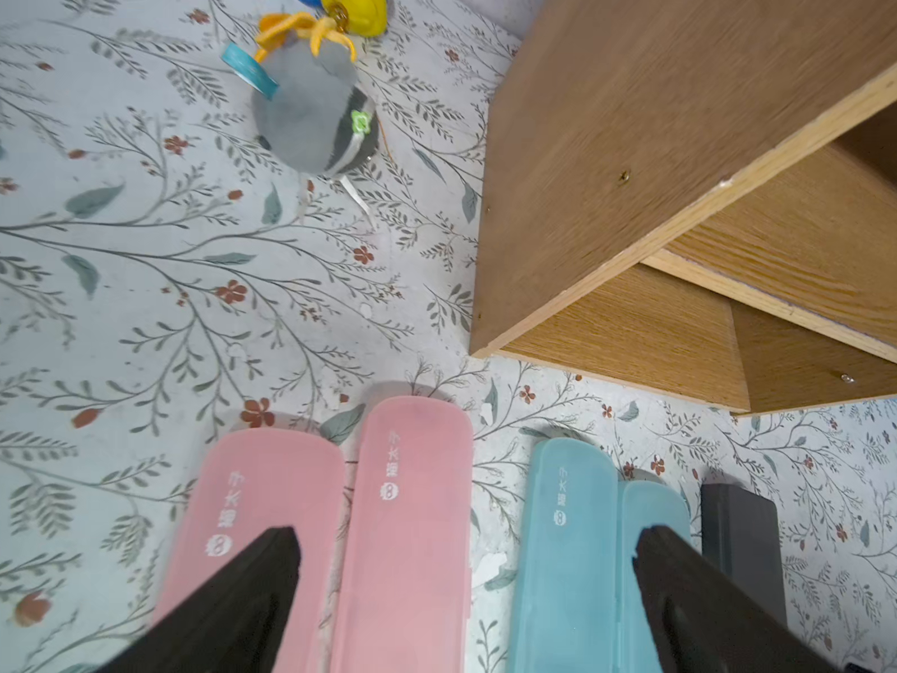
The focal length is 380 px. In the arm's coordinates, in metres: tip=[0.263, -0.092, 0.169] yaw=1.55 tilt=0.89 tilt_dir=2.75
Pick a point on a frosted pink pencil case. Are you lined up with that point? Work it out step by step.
Frosted pink pencil case: pixel (404, 594)
Spot straight below the gripper: (378, 508)
Offset right in the picture ~ 0.020 m
Offset up in the picture ~ -0.044 m
Picture right, in the arm's axes = (cos(yaw), sin(yaw)) = (cos(1.55), sin(1.55)) = (0.021, 1.000)
Picture up, in the arm's axes = (-sin(yaw), cos(yaw)) = (-1.000, 0.021)
Move = offset right * picture right + offset up * picture up = 0.020 * (0.021, 1.000) + (-0.044) * (-1.000, 0.021) = (0.044, 0.019) m
New position = tip + move = (0.263, -0.092) + (0.044, 0.019) = (0.307, -0.073) m
Length of the move = sqrt(0.044**2 + 0.019**2) = 0.048 m
Lined up (within 0.02 m)? 0.048 >= 0.02, so no
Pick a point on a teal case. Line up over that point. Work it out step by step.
Teal case: pixel (579, 627)
Spot straight below the gripper: (378, 508)
Offset right in the picture ~ 0.151 m
Offset up in the picture ~ -0.078 m
Picture right, in the arm's axes = (cos(yaw), sin(yaw)) = (cos(1.55), sin(1.55)) = (0.021, 1.000)
Picture up, in the arm's axes = (-sin(yaw), cos(yaw)) = (-1.000, 0.021)
Move = offset right * picture right + offset up * picture up = 0.151 * (0.021, 1.000) + (-0.078) * (-1.000, 0.021) = (0.081, 0.149) m
New position = tip + move = (0.263, -0.092) + (0.081, 0.149) = (0.344, 0.057) m
Length of the move = sqrt(0.081**2 + 0.149**2) = 0.170 m
Lined up before moving (within 0.02 m)? 0.170 >= 0.02, so no
